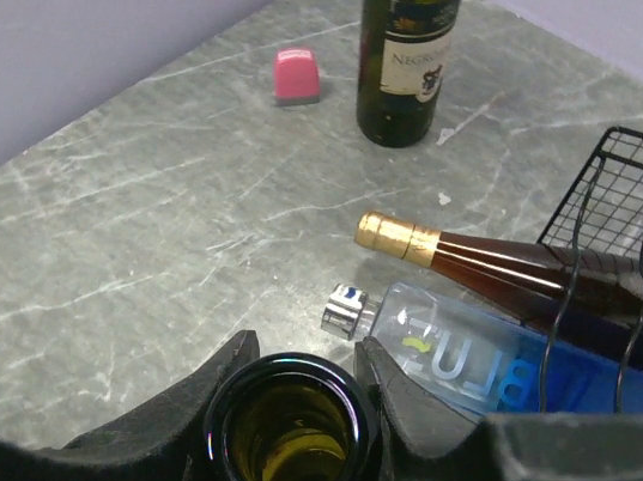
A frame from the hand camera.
Sideways, where's the round silver cap at x=346, y=302 compared to the fingertips?
Answer:
1.7cm to the right.
Does the dark bottle at x=261, y=460 appear on the right-hand side relative to the gripper?
Answer:
No.
Looking down the gripper's axis, how far ahead of the tips is the round silver cap at x=346, y=302?
Answer:
12.7cm.
